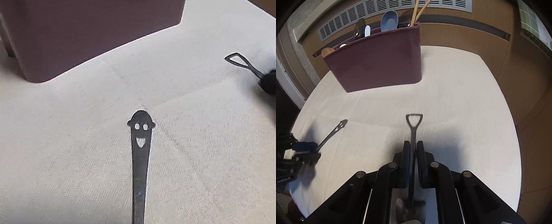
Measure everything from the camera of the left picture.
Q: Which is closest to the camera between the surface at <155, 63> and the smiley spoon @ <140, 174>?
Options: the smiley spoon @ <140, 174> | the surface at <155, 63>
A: the smiley spoon @ <140, 174>
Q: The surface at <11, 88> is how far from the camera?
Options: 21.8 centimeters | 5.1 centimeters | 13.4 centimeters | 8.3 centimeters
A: 21.8 centimeters
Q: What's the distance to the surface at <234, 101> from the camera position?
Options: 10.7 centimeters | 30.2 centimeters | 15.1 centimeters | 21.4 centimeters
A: 21.4 centimeters
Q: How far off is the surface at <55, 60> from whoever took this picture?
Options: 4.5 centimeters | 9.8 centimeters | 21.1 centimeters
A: 21.1 centimeters
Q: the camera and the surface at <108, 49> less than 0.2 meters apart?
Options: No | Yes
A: No
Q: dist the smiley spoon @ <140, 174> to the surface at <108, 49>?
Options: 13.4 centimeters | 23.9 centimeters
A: 13.4 centimeters
